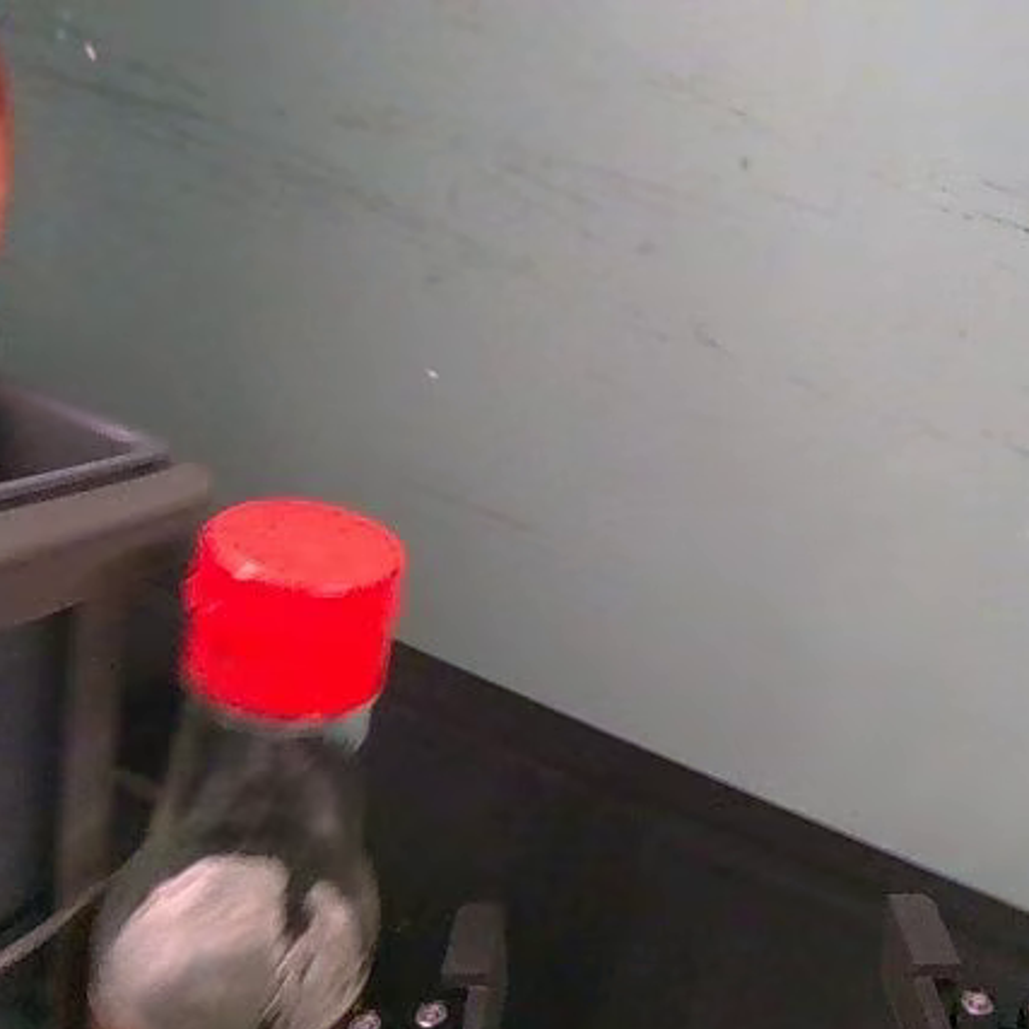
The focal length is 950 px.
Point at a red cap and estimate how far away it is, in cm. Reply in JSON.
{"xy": [297, 579], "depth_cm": 12.6}
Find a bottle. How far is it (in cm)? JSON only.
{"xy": [237, 926], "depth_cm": 15.2}
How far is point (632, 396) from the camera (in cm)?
67.2
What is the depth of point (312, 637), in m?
0.128
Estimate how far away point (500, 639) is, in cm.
76.7
